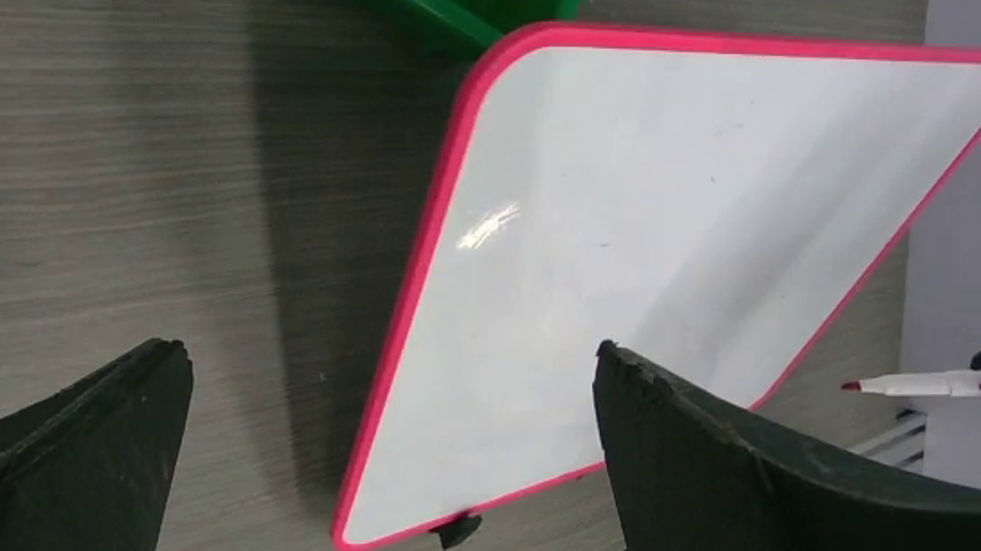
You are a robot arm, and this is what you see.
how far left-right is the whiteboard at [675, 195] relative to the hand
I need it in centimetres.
Roughly 11.3 centimetres right.
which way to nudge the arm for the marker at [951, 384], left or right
For the marker at [951, 384], it's right.
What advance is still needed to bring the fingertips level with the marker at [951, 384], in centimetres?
Still 6.1 centimetres.
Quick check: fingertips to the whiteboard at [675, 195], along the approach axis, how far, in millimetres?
It's 121 millimetres.
